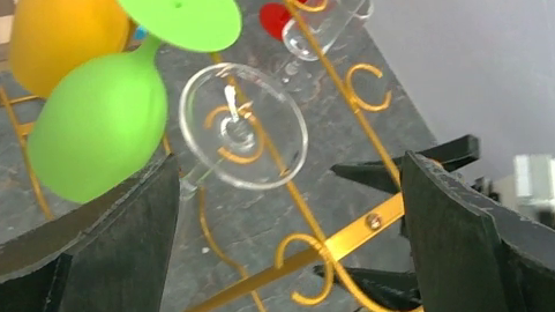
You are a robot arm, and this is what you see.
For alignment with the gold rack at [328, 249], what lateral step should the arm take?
Right 1.7 centimeters
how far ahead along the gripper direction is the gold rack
2.3 centimeters
